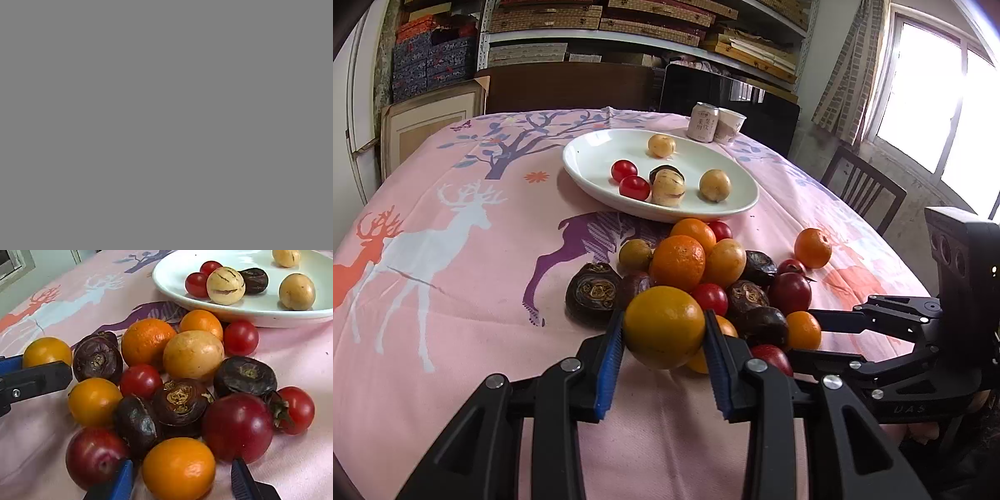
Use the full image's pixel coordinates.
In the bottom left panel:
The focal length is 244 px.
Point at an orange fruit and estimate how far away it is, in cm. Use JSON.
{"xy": [179, 470], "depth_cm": 10.8}
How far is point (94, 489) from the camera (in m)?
0.090
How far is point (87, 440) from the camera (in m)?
0.122
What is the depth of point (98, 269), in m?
0.418
